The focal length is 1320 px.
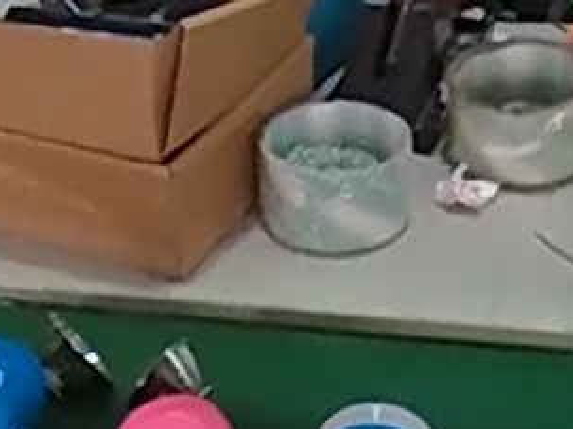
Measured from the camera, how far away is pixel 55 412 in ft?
2.117

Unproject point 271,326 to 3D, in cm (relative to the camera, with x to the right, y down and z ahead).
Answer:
(-0.8, 5.8, 68.5)

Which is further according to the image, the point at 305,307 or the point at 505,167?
the point at 505,167

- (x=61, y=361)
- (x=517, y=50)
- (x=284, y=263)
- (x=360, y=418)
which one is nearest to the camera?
(x=360, y=418)

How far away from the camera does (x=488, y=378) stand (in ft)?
2.185

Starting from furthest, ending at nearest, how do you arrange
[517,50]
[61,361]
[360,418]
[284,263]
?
[517,50]
[284,263]
[61,361]
[360,418]

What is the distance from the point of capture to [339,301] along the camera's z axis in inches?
27.66

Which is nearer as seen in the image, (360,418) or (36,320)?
(360,418)

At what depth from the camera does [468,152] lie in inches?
30.85

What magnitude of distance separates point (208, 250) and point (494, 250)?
0.155 metres

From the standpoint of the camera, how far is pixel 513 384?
2.186ft

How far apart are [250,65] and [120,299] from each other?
14.7 centimetres

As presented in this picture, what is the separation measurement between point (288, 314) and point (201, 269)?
2.36 inches

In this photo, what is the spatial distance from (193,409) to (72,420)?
97mm

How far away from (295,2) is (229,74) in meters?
0.069

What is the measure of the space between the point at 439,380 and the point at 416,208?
128 mm

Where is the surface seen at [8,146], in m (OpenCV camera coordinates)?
(-0.157, -0.039, 0.733)

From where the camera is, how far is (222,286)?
0.705 meters

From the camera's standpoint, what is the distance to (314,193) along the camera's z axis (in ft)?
2.345

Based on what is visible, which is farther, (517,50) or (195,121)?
(517,50)

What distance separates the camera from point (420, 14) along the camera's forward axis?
84.8 cm

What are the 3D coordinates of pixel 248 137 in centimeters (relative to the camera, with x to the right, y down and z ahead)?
(-2.1, -4.4, 74.7)

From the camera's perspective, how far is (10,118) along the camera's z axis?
0.722 meters
